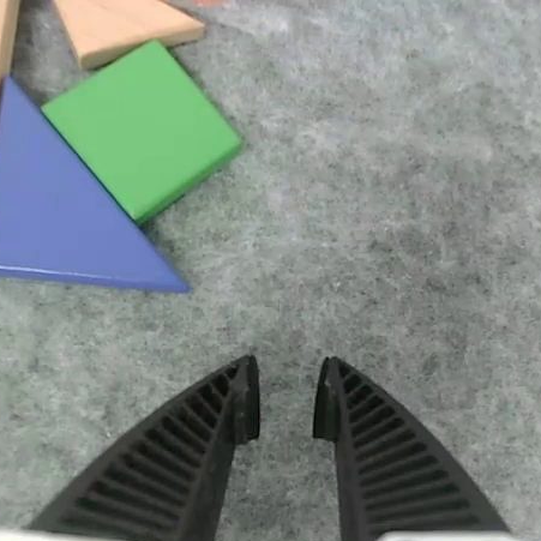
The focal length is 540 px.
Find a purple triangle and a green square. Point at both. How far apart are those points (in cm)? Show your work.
Purple triangle: at (55, 215), depth ~ 12.8 cm
Green square: at (142, 126), depth ~ 13.7 cm
Difference across the image ~ 2.9 cm
Depth difference = 13.7 - 12.8 = 0.9 cm
Distance = sqrt(difference across the image**2 + depth difference**2) = sqrt(2.9**2 + 0.9**2) = 3.0 cm
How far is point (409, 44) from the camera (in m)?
0.168
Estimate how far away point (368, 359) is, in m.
0.153
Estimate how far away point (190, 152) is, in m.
0.139
